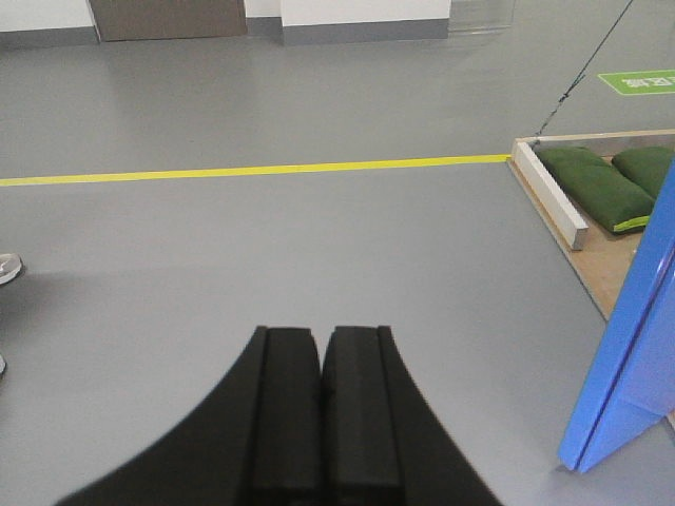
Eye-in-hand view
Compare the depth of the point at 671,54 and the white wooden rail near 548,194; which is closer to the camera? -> white wooden rail near 548,194
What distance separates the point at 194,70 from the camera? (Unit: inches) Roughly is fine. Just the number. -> 112
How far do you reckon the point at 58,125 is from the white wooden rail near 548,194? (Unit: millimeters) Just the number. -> 2049
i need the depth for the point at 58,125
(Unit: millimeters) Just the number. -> 2361
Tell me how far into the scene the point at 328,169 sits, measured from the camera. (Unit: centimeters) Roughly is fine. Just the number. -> 192
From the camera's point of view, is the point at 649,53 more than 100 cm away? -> Yes
